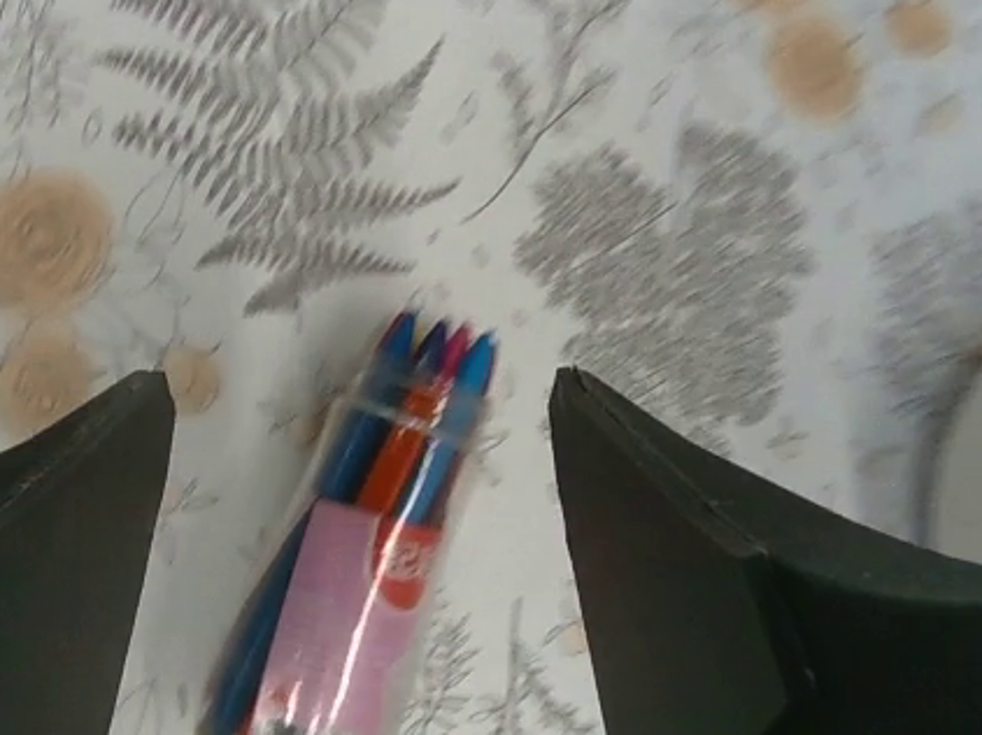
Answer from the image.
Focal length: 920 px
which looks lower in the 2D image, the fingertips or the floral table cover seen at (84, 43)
the fingertips

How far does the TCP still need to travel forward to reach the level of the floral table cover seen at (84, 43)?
~0.132 meters

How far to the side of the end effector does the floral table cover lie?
0.079 meters to the left

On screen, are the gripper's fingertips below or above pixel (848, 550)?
above

